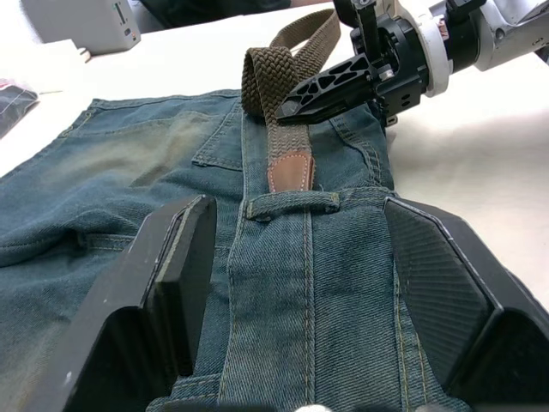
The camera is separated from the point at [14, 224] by 271 mm.
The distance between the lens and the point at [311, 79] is 243 mm.
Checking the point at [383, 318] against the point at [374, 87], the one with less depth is the point at [383, 318].
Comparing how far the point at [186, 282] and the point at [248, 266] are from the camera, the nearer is the point at [186, 282].
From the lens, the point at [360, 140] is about 247 mm away.
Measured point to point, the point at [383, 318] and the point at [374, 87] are 146 mm apart.
